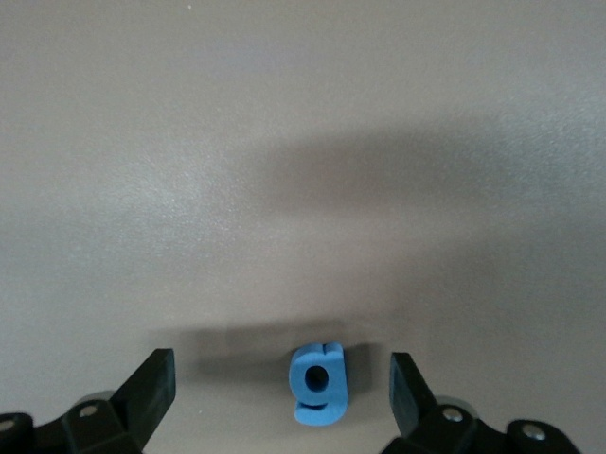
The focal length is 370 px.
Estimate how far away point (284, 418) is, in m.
0.163
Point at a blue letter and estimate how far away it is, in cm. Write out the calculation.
Position in the image: (316, 377)
Endpoints: (313, 343), (322, 425)
Size in pixels = √((322 − 313)² + (425 − 343)²) = 82 px
Actual size ≈ 3.5 cm
Depth = focal length × actual size / size in pixels = 370 × 3.5 / 82 = 15.8 cm
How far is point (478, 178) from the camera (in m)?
0.147
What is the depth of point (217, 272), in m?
0.157
